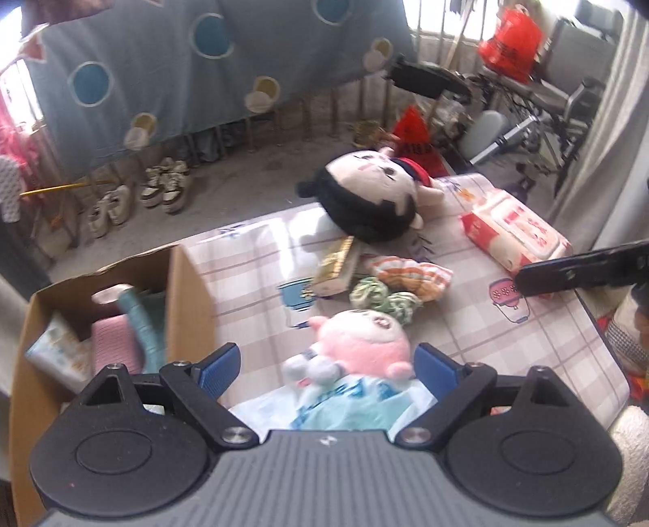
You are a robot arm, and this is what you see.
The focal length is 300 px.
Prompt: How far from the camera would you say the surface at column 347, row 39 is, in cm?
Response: 103.6

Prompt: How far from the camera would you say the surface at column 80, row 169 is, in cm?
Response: 103.9

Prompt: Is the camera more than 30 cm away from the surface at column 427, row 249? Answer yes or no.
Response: yes

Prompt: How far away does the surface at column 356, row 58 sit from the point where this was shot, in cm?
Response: 112.1

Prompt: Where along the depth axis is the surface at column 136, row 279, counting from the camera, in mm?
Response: 344

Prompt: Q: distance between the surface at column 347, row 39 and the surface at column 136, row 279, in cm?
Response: 130.9

